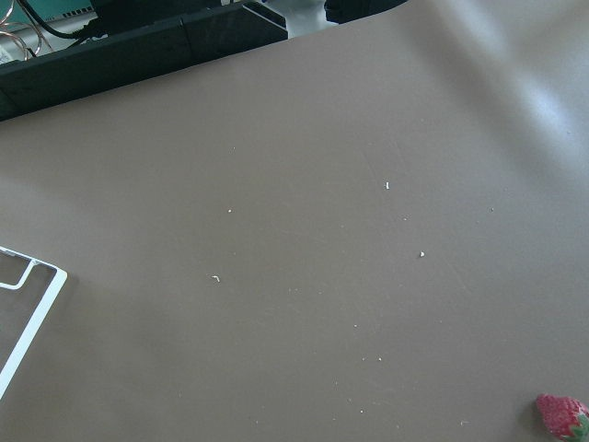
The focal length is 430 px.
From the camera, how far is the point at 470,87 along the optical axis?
1.435 ft

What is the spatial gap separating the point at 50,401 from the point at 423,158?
37.6 cm

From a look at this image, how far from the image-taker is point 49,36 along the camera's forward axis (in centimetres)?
55.5

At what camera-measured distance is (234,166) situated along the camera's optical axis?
406 mm

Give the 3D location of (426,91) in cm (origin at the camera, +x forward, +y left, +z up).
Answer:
(43.6, -13.4, 13.4)

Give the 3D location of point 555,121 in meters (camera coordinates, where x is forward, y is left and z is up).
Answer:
(0.420, -0.256, 0.101)

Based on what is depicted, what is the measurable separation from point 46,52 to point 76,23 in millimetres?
79

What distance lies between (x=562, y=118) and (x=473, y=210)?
0.472 feet

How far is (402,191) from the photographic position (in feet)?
1.29

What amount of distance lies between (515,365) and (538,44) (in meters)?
0.34

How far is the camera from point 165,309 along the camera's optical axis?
1.159 feet

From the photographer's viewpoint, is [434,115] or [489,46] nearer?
[434,115]

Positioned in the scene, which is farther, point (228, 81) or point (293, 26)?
point (293, 26)

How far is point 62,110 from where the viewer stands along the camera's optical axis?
0.43m

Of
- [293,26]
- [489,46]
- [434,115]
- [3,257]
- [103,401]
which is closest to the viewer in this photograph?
[103,401]

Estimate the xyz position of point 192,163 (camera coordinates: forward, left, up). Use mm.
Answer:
(407, 97, 57)

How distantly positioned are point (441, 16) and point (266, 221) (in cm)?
31.1

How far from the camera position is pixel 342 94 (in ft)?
1.43

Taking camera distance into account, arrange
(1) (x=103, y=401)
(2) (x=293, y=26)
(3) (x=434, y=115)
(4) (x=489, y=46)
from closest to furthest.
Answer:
1. (1) (x=103, y=401)
2. (3) (x=434, y=115)
3. (4) (x=489, y=46)
4. (2) (x=293, y=26)

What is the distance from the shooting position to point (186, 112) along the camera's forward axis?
43.0 cm

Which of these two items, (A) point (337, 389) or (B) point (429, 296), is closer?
(A) point (337, 389)

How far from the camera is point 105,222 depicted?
1.263 ft

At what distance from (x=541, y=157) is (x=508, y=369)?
0.662 feet
